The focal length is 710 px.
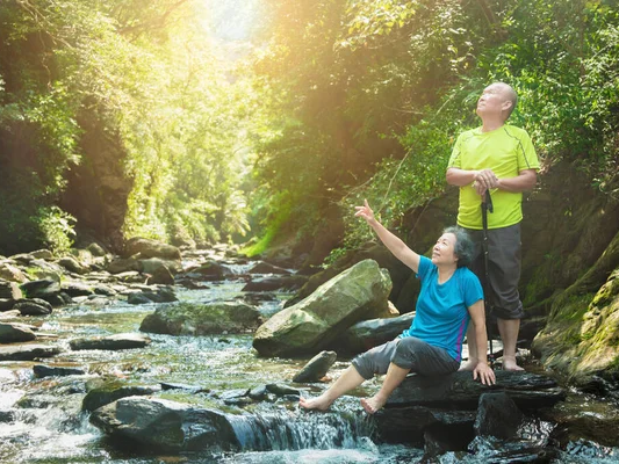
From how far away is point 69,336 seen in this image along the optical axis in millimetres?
9577

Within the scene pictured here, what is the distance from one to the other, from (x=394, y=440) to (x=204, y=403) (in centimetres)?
145

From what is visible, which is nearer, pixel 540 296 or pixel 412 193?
pixel 540 296

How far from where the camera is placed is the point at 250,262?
2795 cm

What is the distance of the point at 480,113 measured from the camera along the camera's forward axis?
5659mm

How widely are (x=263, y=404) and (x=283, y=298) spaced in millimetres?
9229

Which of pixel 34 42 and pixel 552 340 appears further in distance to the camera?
pixel 34 42

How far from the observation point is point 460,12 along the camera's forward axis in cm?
1219

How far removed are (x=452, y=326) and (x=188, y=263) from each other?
21257mm

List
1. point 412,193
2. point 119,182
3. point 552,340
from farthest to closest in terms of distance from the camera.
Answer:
point 119,182
point 412,193
point 552,340

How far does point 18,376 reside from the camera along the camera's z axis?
7063 mm

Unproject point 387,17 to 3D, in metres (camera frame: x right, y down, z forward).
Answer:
(0.96, -2.64, 8.76)

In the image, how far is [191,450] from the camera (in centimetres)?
505

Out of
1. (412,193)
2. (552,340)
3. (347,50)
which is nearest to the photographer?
(552,340)

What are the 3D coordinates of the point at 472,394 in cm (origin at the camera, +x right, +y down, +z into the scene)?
(120, 120, 523)

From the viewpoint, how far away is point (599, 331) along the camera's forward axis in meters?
6.15

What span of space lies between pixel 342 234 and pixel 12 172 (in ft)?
29.5

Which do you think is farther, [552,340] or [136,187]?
[136,187]

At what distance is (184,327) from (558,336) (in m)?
5.29

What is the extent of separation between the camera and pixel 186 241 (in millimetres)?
35747

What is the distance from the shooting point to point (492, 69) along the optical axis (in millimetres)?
10552

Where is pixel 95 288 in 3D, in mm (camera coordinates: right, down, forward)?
(-4614, 1217, 15511)

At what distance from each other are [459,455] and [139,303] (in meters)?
10.2
